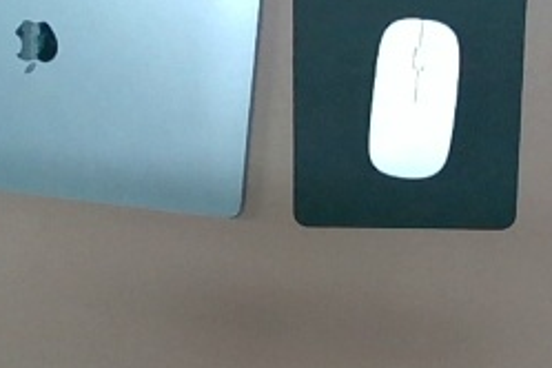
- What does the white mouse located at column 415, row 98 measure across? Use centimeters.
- 5.9cm
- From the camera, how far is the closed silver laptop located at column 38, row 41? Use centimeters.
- 60.3cm
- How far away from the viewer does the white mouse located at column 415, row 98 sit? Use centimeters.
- 61.5cm
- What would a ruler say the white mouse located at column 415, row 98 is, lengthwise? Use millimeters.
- 116mm
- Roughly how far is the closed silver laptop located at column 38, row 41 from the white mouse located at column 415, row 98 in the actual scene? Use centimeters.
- 26.9cm
